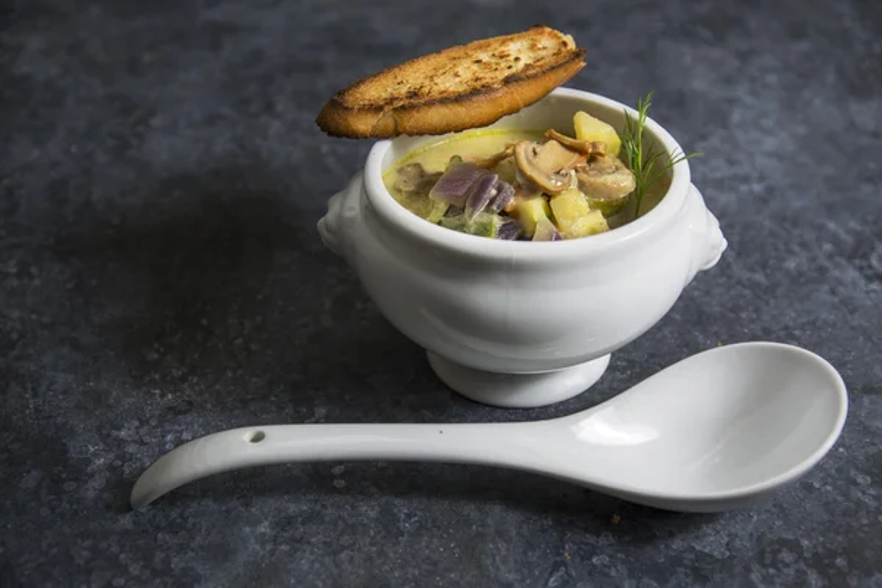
Give me the width of the dill sprig near 646,153, please. I need it in cm.
=> Approx. 2.7 cm
Check the length of the white ceramic spoon near 596,449. I need it in cm.
=> Approx. 24.0 cm
Please tell me the depth of the white ceramic soup bowl near 522,282 as seen from the camera. I need it in cm.
=> Approx. 57.5 cm
distance camera the white ceramic spoon near 596,449
I need it in cm.
=> Approx. 59.3 cm
How far back from the lens is the sliced mushroom near 546,163, in cm?
=> Approx. 60.7 cm
Tell me how wide the white ceramic soup bowl near 522,282 is. I need it in cm.
=> Approx. 12.2 cm
What depth would a depth sensor at the camera report for the dill sprig near 646,153, in cm?
=> Approx. 62.7 cm
To grasp the sliced mushroom near 546,163, what opening width is needed, in cm?
=> Approx. 2.1 cm
